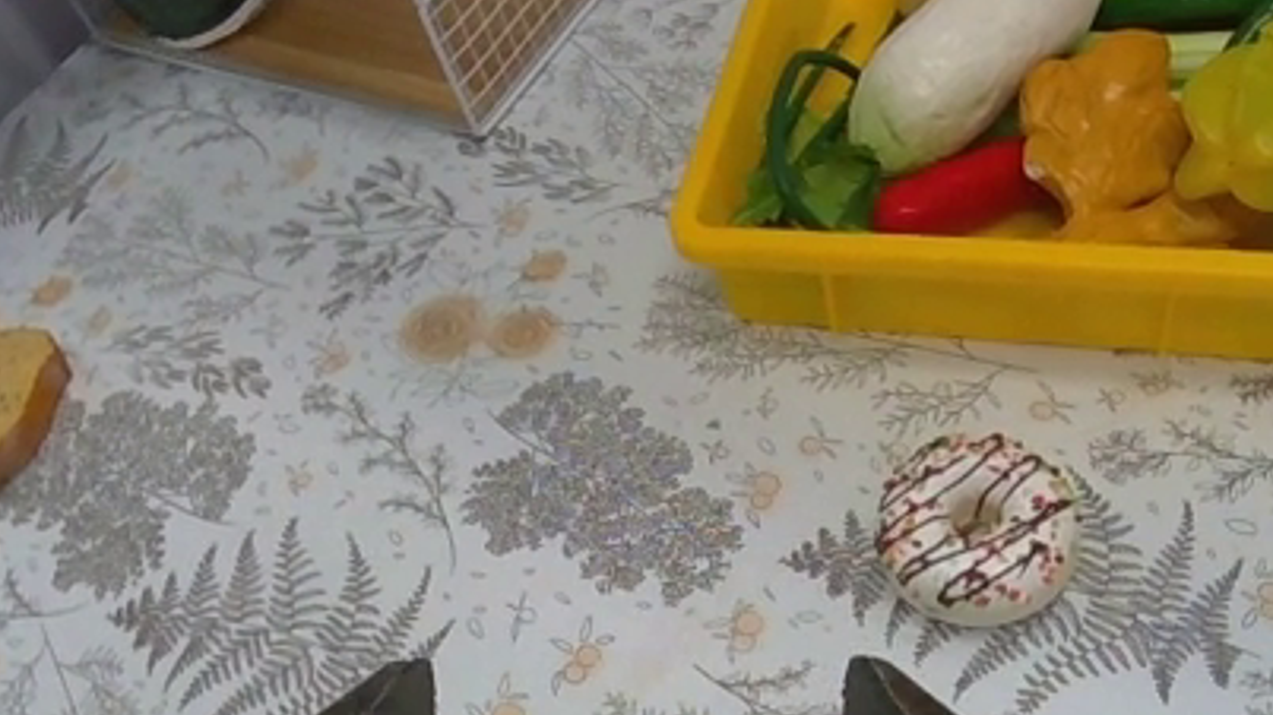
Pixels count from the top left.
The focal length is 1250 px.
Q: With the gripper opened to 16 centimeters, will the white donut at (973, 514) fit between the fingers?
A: Yes
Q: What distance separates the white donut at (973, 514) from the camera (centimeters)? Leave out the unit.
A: 42.3
